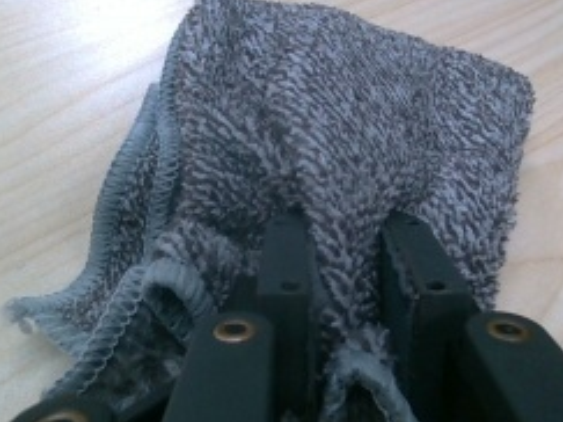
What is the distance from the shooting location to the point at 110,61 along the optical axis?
168mm

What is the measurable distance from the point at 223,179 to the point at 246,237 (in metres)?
0.012

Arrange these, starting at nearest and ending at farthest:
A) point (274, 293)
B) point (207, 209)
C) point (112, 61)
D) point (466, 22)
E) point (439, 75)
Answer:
point (274, 293)
point (207, 209)
point (439, 75)
point (112, 61)
point (466, 22)

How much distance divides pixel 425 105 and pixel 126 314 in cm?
7.8

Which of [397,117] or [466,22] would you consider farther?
[466,22]

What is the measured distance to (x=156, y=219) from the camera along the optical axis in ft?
0.330

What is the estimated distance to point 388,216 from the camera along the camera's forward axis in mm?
95

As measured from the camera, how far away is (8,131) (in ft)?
0.487

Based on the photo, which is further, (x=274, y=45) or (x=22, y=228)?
(x=22, y=228)

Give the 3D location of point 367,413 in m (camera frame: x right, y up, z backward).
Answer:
(0.014, -0.033, -0.080)

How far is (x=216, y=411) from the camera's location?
0.055m

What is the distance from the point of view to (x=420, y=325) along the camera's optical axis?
73 mm

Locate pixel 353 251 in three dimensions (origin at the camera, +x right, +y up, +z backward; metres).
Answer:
(0.013, -0.007, -0.089)

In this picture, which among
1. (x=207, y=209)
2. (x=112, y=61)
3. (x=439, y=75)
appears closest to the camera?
(x=207, y=209)

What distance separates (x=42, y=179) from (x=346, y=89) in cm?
8.9

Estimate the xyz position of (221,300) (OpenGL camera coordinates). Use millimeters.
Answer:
(-11, -16, -88)

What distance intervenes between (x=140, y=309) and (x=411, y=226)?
0.166 ft

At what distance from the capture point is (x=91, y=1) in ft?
0.605

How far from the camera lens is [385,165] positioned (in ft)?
0.318

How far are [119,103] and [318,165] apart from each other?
9.1 cm

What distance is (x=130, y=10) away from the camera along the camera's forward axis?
18.3 centimetres

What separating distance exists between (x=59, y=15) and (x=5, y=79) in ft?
0.114

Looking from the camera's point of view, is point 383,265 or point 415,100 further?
point 415,100
